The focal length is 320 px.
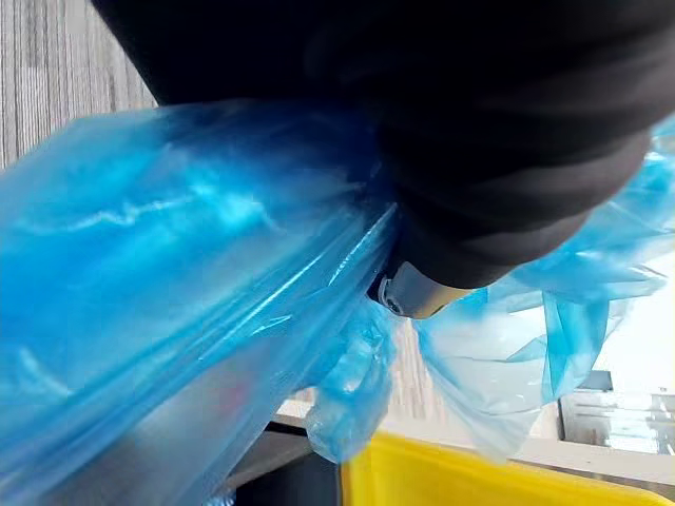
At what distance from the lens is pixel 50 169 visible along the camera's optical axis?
83 millimetres

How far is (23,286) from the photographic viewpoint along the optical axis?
0.068m

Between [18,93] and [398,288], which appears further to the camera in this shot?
[18,93]

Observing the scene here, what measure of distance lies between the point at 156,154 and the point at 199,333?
0.151ft

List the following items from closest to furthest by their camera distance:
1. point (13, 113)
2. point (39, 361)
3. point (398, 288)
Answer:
1. point (39, 361)
2. point (398, 288)
3. point (13, 113)

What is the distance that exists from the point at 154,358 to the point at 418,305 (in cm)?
6.8

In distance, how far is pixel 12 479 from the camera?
0.208 ft

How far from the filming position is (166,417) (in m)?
0.079

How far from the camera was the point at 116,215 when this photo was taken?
0.243 ft

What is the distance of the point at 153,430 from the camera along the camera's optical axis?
7.8 cm

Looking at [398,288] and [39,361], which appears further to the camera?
[398,288]

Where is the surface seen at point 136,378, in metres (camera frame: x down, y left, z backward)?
(0.026, 0.046, -0.071)

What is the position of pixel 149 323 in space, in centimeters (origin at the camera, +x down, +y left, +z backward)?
(1.4, 4.4, -7.2)

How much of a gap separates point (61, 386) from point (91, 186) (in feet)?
0.151

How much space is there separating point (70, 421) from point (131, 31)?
0.279ft

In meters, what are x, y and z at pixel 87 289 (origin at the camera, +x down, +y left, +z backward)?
(0.006, 0.057, -0.070)

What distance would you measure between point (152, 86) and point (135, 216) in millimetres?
37

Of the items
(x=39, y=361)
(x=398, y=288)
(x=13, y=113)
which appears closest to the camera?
(x=39, y=361)

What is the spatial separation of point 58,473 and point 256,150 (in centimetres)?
8.5

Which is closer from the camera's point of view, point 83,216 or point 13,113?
point 83,216

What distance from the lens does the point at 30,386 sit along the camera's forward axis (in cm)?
6.5

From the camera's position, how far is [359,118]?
0.261 ft

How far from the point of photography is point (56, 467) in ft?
0.221
